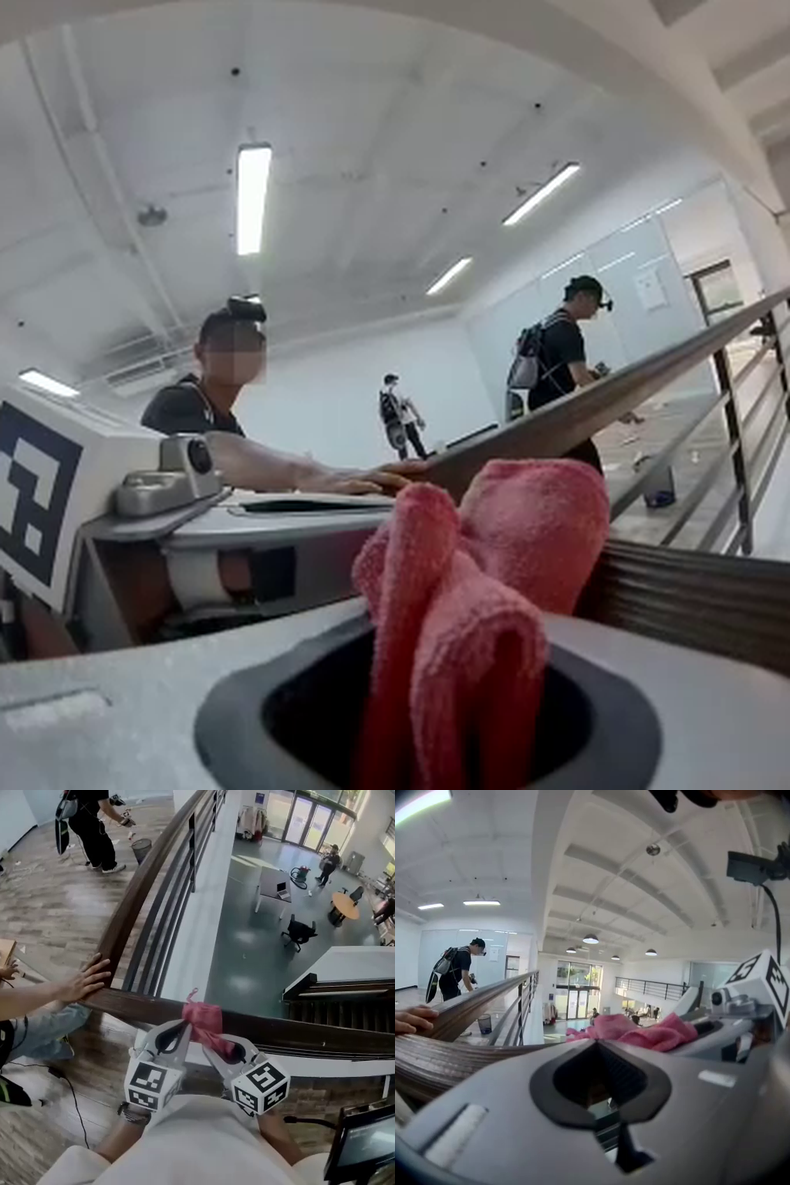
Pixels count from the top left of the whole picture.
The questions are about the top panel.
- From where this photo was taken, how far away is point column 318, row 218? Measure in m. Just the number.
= 3.98
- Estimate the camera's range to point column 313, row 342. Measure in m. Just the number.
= 5.42
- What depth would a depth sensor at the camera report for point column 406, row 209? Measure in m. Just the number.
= 4.41
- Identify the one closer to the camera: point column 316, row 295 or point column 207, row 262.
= point column 207, row 262
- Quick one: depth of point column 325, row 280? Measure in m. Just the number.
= 5.51
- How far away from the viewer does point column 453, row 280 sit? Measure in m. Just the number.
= 6.09
